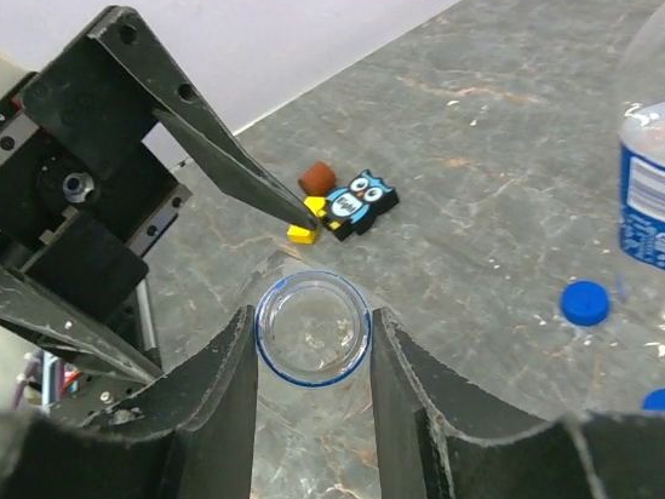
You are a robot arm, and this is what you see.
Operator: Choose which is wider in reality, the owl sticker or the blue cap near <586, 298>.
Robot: the owl sticker
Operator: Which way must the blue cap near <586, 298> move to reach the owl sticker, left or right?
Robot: left
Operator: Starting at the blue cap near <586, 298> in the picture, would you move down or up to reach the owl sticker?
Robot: up
